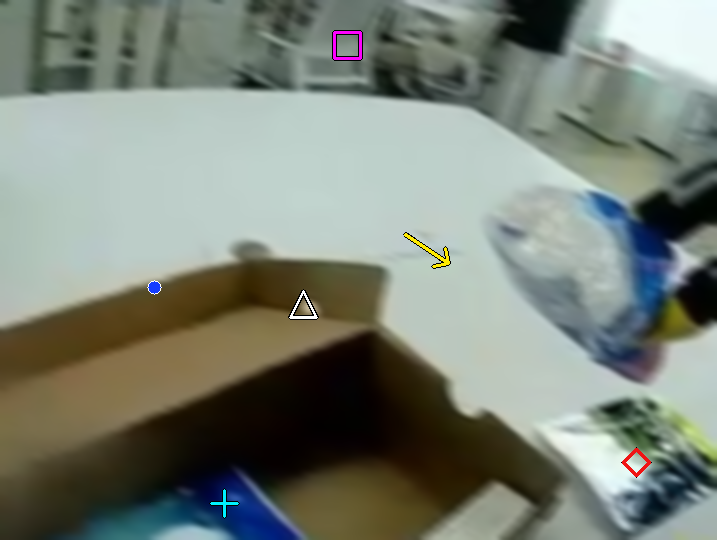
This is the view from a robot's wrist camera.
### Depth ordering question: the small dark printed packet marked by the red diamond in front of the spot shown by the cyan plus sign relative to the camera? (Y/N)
N

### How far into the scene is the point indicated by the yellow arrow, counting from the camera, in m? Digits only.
0.639

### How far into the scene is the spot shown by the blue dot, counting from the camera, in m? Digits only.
0.417

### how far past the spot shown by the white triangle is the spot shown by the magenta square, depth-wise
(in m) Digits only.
2.163

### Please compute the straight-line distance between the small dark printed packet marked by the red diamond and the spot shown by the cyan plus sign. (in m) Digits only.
0.316

